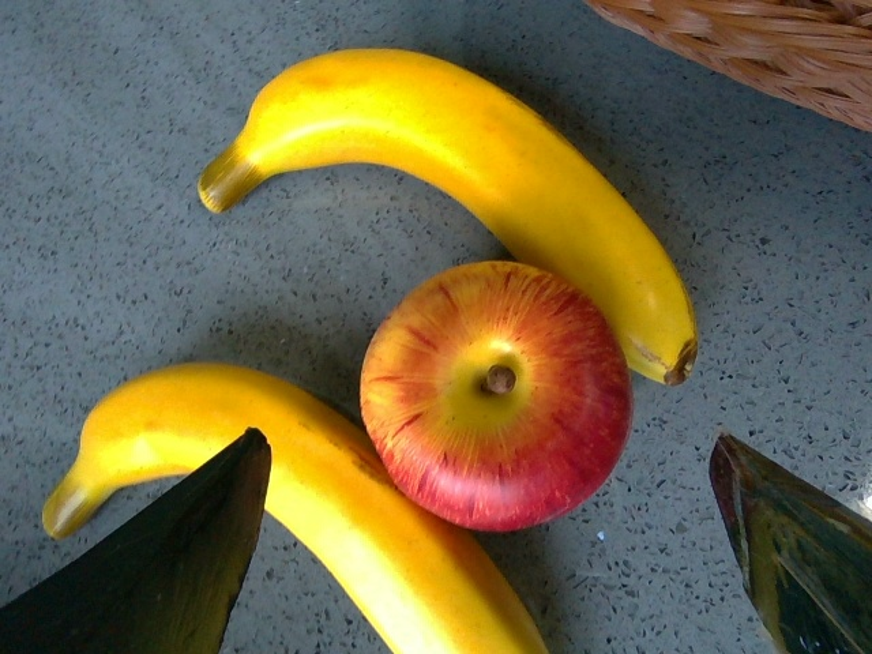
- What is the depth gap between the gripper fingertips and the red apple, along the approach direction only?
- around 0.03 metres
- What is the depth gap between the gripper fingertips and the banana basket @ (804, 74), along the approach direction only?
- around 0.13 metres
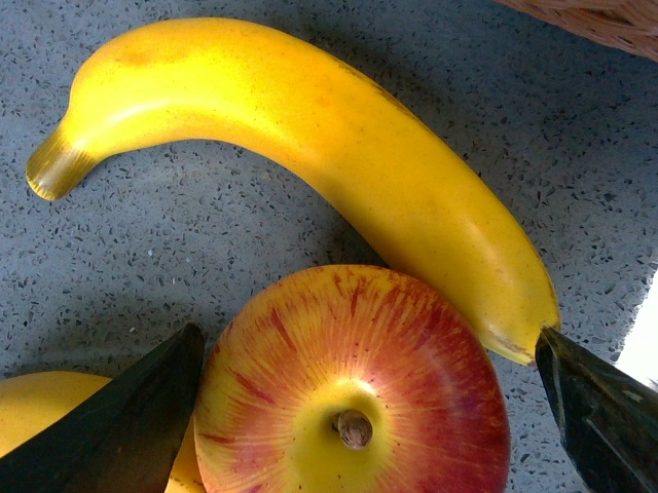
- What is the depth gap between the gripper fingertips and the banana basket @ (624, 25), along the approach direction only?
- around 0.08 metres
